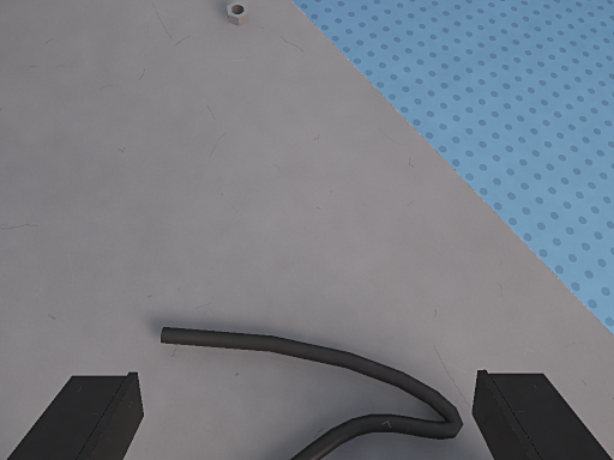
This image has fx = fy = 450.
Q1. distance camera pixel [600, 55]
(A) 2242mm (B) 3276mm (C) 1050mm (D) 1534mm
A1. D

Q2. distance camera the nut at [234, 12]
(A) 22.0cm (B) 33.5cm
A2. A

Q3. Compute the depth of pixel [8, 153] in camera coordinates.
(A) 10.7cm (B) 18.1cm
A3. B

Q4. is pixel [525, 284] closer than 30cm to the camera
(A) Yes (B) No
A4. A

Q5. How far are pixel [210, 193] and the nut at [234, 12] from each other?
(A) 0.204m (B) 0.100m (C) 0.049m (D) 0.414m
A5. B

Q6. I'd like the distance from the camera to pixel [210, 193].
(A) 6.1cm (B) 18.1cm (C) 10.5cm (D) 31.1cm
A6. B

